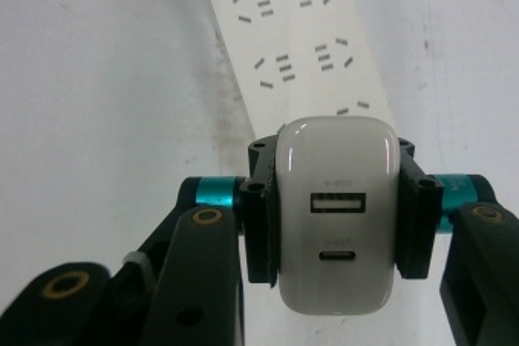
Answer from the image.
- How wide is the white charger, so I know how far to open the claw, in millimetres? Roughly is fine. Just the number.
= 32
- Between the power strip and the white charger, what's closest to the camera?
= white charger
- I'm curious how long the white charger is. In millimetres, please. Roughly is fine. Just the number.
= 59
